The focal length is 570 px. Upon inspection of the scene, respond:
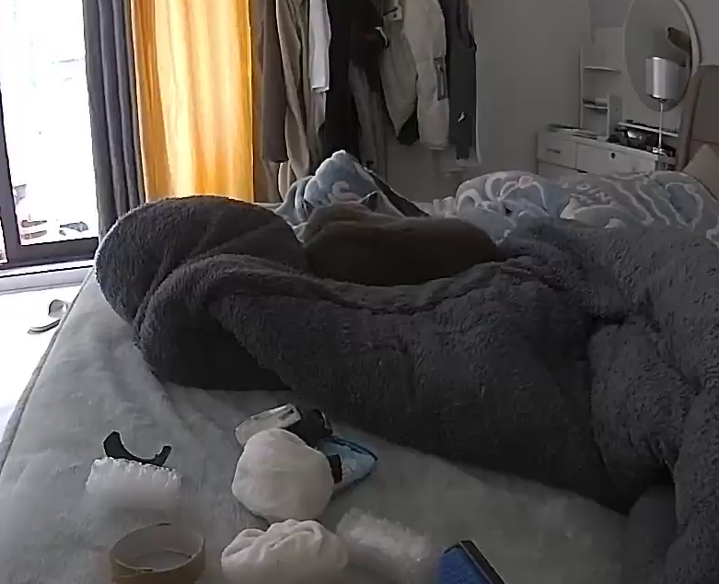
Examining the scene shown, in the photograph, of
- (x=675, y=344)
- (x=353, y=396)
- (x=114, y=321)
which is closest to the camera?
(x=675, y=344)

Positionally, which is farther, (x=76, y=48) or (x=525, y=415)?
(x=76, y=48)

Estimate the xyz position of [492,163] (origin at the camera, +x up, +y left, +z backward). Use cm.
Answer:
(60.0, -63.3, -254.8)

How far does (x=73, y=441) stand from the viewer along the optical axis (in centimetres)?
41.1

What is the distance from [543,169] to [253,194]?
133.8 cm

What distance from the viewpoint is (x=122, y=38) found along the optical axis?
1.79 m

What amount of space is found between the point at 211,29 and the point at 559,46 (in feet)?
5.21

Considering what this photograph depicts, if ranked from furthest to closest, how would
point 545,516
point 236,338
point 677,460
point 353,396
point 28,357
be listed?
point 28,357
point 236,338
point 353,396
point 545,516
point 677,460

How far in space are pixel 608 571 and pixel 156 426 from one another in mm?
381

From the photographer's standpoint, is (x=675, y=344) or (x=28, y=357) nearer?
(x=675, y=344)

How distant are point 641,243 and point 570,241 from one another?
123mm

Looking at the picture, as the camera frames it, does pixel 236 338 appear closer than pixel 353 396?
No

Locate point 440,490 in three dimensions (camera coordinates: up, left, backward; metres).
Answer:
(-0.147, -0.067, -0.412)

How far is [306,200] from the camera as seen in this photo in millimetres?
898

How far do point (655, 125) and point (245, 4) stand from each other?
5.591ft

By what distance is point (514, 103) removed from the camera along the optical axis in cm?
245.9

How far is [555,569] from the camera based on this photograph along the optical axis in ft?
1.08

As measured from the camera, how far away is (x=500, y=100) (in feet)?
8.00

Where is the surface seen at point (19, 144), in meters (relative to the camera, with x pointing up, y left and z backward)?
(0.716, 1.435, -2.117)

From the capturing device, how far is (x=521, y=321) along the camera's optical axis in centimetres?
50.8

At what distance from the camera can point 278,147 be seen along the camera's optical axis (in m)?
1.93

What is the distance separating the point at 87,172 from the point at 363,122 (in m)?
1.23

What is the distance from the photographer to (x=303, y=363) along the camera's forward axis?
48.1 centimetres
